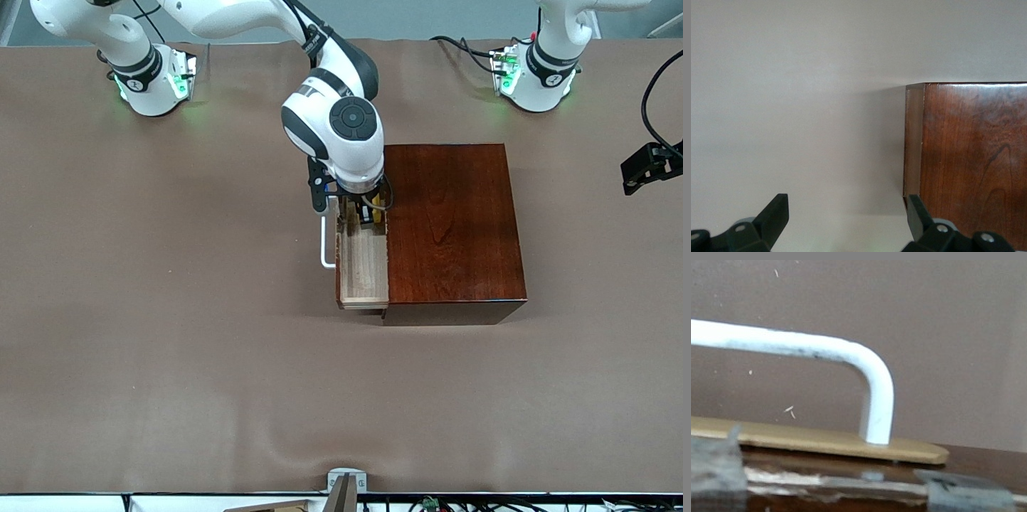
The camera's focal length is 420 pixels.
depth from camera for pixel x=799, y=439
11.8 centimeters

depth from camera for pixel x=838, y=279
27.2 centimeters

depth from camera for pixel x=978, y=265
29.0 centimeters

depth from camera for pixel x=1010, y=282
29.5 centimeters

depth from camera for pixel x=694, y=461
9.0 centimeters

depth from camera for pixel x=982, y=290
29.2 centimeters

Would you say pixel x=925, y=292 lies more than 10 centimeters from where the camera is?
yes

